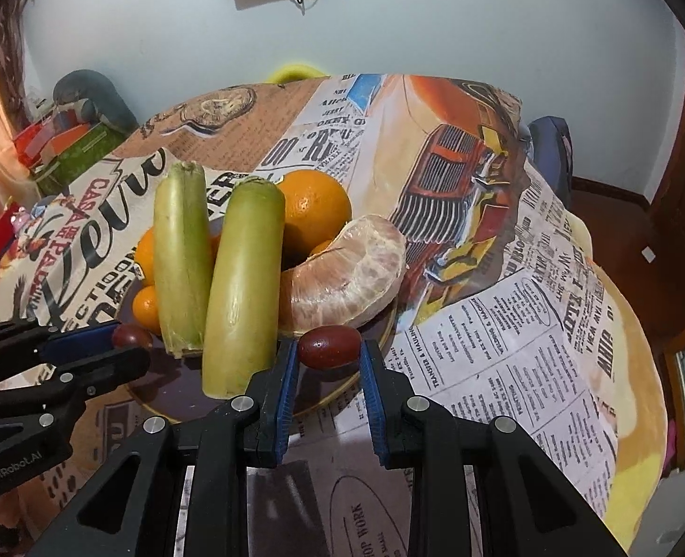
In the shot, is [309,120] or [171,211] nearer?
[171,211]

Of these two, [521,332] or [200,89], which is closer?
[521,332]

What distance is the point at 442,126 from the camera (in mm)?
280

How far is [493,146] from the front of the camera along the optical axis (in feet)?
0.913

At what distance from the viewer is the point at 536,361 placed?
0.138 m

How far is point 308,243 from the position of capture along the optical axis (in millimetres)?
188

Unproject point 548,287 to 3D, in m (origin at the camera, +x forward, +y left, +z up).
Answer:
(0.165, -0.144, -0.006)

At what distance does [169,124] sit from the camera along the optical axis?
366mm

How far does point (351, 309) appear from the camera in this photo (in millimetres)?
145

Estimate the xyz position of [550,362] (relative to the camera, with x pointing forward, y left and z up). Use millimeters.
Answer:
(136, -125, -50)

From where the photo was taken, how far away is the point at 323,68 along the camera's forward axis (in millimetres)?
954

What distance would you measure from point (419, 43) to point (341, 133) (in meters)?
0.950

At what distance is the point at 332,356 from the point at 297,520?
0.290 feet

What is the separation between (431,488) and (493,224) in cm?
21.4

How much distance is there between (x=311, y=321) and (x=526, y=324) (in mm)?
131

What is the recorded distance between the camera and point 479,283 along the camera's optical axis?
0.178m

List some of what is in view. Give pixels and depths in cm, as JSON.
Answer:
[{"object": "peeled citrus", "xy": [349, 273], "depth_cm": 14.9}]

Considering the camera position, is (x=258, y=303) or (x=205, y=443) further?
(x=258, y=303)
